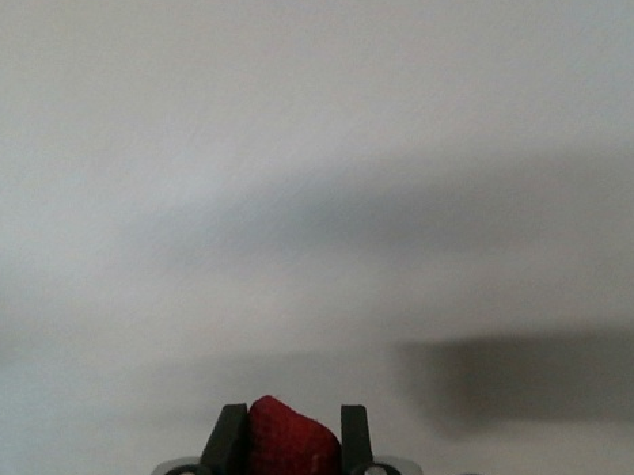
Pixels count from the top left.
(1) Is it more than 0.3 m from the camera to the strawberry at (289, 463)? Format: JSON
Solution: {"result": false}
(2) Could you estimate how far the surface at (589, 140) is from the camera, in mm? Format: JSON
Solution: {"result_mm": 152}
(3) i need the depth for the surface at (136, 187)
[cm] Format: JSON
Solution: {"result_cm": 24.5}
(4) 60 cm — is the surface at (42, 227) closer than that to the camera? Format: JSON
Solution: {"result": true}
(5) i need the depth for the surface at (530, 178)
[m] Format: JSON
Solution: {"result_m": 0.162}
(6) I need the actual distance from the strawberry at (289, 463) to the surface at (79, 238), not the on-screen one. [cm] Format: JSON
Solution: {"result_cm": 18.3}
